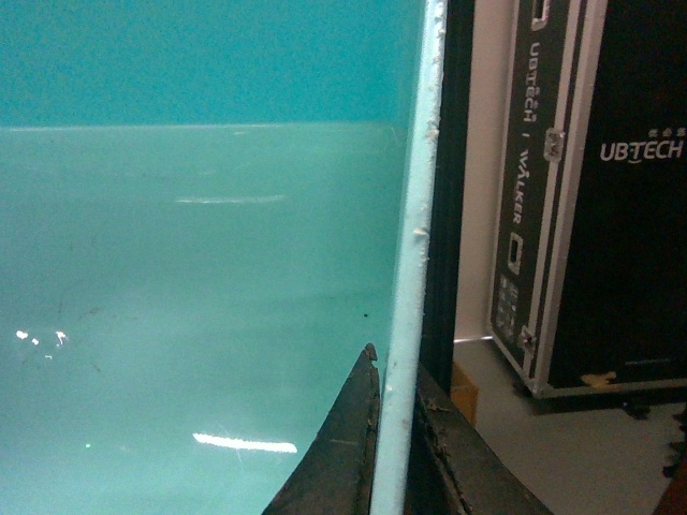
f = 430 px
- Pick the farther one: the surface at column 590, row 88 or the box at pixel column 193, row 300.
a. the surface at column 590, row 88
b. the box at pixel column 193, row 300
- a. the surface at column 590, row 88
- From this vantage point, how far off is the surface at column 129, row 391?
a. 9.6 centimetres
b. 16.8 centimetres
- b. 16.8 centimetres
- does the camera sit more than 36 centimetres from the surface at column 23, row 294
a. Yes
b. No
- b. No
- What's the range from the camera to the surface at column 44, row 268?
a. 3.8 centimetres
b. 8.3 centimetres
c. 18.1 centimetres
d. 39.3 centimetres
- c. 18.1 centimetres
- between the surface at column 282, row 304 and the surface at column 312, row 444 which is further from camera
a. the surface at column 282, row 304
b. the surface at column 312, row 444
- a. the surface at column 282, row 304
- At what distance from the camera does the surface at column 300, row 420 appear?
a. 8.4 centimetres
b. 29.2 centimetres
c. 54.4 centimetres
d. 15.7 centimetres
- d. 15.7 centimetres
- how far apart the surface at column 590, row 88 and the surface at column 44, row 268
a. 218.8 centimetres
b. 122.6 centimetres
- b. 122.6 centimetres
